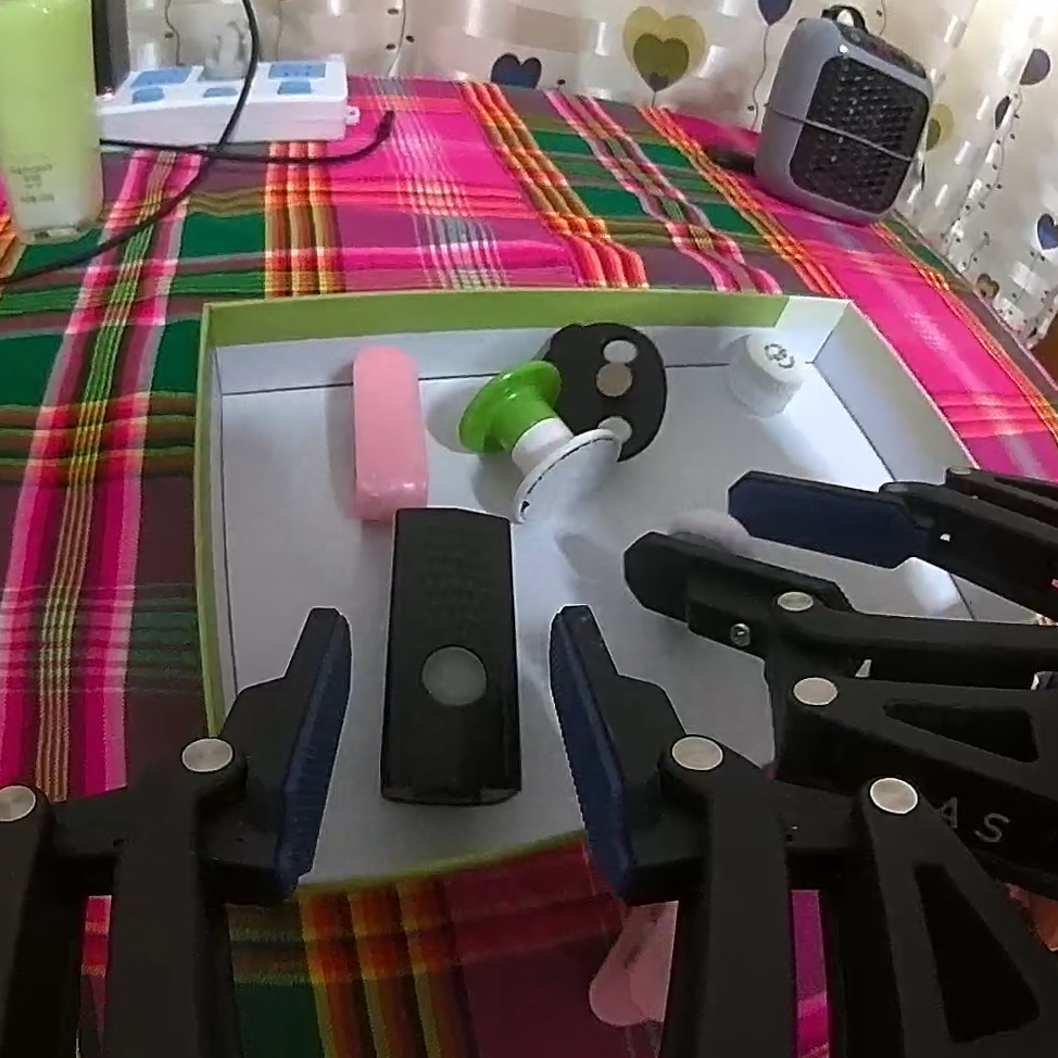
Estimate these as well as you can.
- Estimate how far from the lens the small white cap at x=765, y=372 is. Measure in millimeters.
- I'd estimate 215 millimeters.
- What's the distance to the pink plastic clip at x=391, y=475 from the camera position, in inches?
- 6.3 inches or so.
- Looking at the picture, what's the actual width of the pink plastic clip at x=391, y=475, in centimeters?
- About 1.7 centimeters.
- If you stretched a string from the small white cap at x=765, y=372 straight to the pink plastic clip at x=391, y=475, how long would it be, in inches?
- Somewhere around 5.5 inches.
